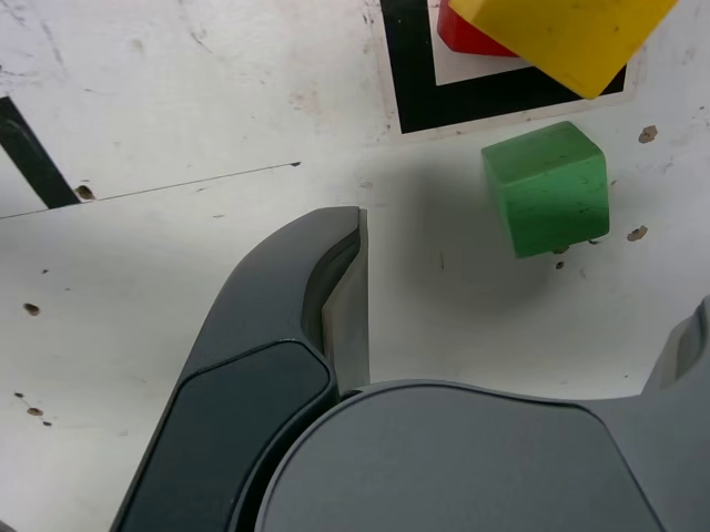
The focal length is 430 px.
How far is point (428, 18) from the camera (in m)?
0.17
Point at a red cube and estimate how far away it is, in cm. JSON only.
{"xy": [466, 33], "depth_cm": 14.6}
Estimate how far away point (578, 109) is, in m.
0.19
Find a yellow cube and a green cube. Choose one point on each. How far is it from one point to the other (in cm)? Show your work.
Yellow cube: pixel (566, 33), depth ≈ 10.4 cm
Green cube: pixel (546, 188), depth ≈ 17.3 cm
Offset in the image plane ≈ 3.6 cm
Depth offset = 17.3 − 10.4 = 6.9 cm
Straight-line distance = √(offset in the image plane² + depth offset²) = √(3.6² + 6.9²) = 7.8 cm
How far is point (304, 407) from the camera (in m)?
0.07
